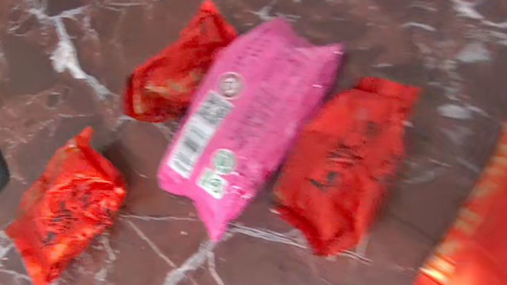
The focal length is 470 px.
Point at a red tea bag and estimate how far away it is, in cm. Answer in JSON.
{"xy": [338, 169], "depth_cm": 23.8}
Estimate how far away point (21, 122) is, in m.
0.374
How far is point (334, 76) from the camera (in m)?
0.284
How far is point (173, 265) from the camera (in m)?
0.301
